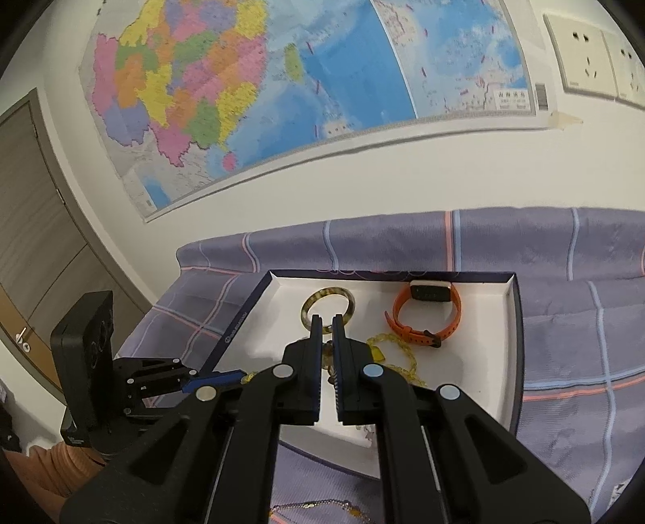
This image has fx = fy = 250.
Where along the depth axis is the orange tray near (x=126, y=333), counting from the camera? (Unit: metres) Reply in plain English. I don't see any orange tray in this image.
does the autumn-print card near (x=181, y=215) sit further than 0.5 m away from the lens I'd need a view that shows the autumn-print card, and this one doesn't.
